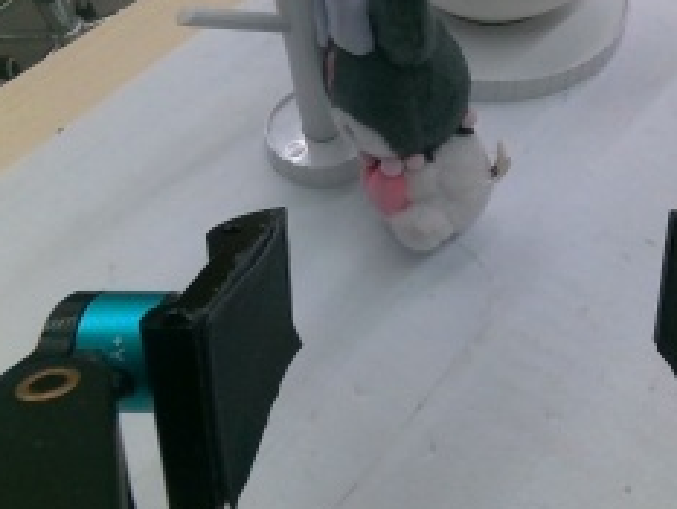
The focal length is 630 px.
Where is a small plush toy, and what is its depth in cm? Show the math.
Pixel: (396, 85)
Opposite edges: (341, 126), (467, 73)
Size in the image = √((467 - 341)² + (126 - 73)²) = 137 px
Actual size ≈ 5.2 cm
Distance = focal length · actual size / size in the image = 630 · 5.2 / 137 = 23.9 cm
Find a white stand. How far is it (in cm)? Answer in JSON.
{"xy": [309, 152], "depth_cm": 30.6}
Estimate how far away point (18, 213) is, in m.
0.303
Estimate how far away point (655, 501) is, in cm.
23.2
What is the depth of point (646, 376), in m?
0.258
